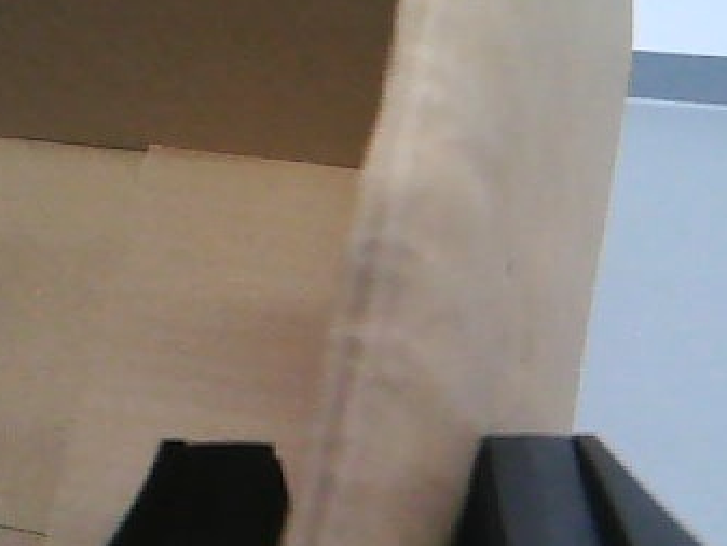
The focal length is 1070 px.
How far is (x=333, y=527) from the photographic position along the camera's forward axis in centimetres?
8.1

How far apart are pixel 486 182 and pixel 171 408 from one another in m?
0.256

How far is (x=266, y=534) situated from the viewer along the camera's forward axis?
9.4cm

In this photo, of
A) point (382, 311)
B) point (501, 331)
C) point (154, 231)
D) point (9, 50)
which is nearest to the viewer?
point (382, 311)

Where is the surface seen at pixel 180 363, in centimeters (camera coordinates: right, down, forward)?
(-5.9, 2.9, 34.6)

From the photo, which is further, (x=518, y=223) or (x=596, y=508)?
(x=518, y=223)

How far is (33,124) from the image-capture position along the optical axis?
31.9 centimetres

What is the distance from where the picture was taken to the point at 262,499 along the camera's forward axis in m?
0.098

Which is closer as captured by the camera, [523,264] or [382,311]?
[382,311]

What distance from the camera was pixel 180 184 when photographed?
0.364 meters

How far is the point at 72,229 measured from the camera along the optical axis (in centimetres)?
35.7

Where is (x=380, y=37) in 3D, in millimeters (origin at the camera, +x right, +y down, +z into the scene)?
(5, -64, 284)

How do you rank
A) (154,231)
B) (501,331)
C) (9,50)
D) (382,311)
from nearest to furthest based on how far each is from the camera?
(382,311), (501,331), (9,50), (154,231)

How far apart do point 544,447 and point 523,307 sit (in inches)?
1.37

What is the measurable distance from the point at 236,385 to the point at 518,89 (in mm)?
236

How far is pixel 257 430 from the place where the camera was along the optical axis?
1.080 feet

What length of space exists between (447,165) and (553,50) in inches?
1.83

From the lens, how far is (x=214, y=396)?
0.334 meters

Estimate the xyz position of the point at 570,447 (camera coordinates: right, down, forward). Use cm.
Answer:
(2.0, 1.7, 10.2)

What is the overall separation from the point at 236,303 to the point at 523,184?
8.96 inches

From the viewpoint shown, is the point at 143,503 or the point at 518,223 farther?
the point at 518,223

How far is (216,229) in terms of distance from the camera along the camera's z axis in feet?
1.161

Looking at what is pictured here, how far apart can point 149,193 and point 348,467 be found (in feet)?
0.976
